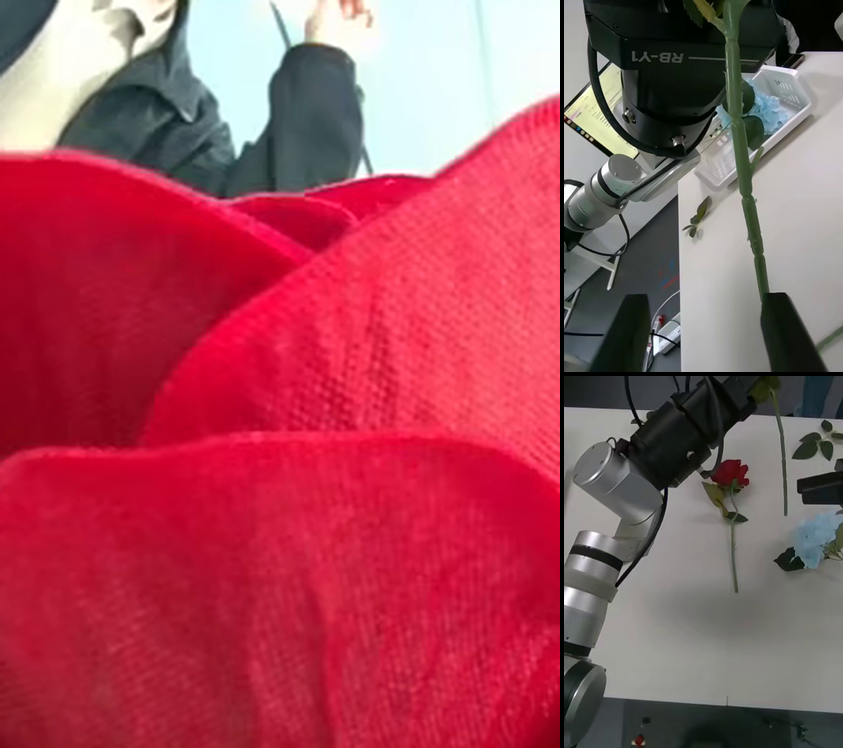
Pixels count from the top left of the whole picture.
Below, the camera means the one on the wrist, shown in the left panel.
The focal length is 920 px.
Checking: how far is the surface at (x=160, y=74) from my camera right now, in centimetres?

~95.3 centimetres

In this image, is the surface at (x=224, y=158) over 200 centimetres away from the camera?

No

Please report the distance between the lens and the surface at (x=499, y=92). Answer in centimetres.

~270.2 centimetres

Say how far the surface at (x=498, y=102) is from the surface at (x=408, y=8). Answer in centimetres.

~36.2 centimetres

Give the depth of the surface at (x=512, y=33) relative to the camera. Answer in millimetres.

~2478 millimetres

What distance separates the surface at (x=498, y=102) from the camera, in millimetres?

~2753 millimetres

